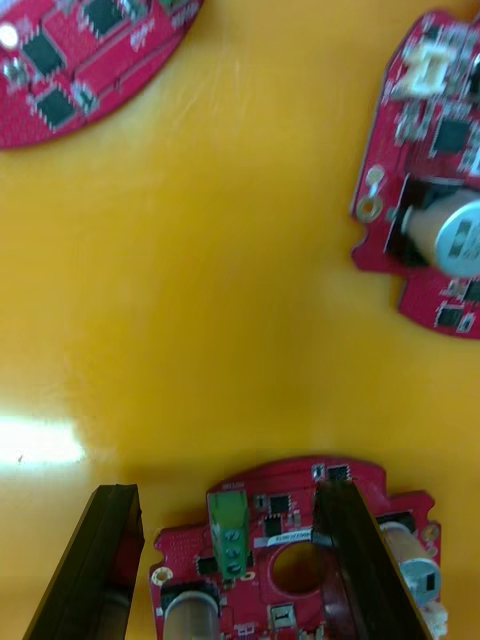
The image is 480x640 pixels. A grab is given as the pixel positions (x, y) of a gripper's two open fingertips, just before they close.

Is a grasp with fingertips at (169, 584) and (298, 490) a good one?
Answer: No

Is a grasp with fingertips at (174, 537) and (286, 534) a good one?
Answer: Yes

